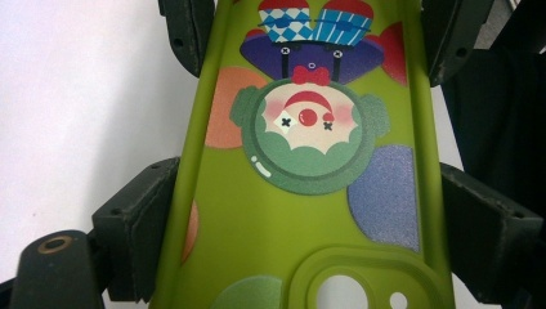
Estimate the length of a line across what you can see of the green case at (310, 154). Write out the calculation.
True size ≈ 6.9 cm
Endpoints: (183, 154), (437, 154)
Apparent size = 437 - 183 = 254 px
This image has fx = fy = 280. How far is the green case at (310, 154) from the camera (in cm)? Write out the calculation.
Distance from the camera = focal length × true size / apparent size = 280 × 6.9 / 254 = 7.6 cm
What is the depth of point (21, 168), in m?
0.17
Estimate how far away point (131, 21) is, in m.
0.21
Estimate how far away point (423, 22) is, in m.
0.10
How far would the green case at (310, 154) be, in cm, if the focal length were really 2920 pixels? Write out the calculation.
Distance from the camera = focal length × true size / apparent size = 2920 × 6.9 / 254 = 79.3 cm
